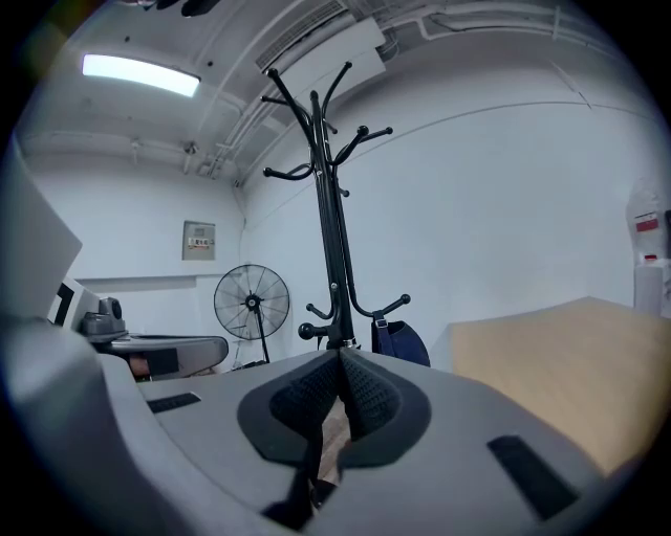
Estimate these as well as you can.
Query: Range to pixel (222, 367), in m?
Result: 2.00 meters
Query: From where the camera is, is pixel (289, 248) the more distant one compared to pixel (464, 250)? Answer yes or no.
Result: yes
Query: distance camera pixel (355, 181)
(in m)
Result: 1.29 meters
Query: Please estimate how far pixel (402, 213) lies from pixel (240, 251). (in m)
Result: 2.59 meters
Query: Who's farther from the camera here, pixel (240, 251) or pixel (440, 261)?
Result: pixel (240, 251)
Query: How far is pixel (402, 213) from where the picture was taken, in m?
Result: 1.07 meters
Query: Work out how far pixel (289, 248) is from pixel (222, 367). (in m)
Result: 2.23 meters
